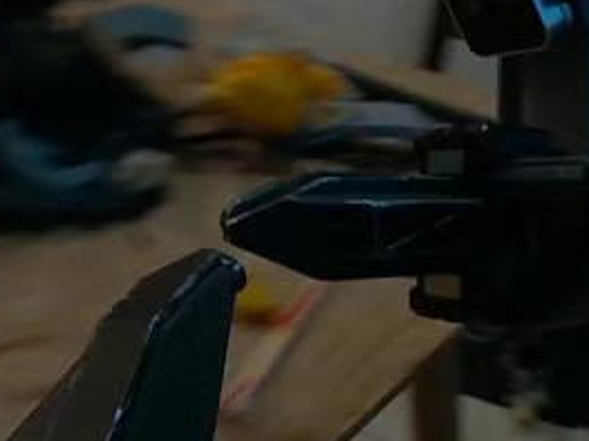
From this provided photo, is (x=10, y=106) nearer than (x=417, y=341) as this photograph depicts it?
No

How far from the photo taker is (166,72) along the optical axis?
0.65m

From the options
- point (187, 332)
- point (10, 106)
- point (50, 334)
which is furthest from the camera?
point (10, 106)

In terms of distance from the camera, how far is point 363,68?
75.8 centimetres

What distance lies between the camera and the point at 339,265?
277 mm

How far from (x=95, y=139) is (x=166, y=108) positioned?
0.06 metres

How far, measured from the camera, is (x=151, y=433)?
0.08 meters

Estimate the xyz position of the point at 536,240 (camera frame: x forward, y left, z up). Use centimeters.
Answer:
(28.6, -7.9, -0.6)

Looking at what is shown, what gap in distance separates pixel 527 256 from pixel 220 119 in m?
0.34

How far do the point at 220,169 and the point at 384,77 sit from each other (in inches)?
9.89

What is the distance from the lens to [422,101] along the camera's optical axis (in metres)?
0.69

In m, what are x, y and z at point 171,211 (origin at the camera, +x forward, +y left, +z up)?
(0.482, 0.062, 0.006)

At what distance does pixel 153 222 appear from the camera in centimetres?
46.9

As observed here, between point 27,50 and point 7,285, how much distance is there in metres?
0.18

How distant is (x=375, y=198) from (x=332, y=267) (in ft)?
0.08

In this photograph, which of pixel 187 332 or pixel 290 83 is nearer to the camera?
pixel 187 332

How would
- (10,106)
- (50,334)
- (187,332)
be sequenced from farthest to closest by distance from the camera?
(10,106) → (50,334) → (187,332)

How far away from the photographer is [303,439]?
338 millimetres

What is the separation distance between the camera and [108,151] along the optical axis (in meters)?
0.52

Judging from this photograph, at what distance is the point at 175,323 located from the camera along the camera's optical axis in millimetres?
93

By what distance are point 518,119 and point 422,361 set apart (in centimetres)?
12.8

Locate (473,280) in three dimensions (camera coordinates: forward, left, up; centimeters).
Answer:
(29.0, -5.9, -1.9)
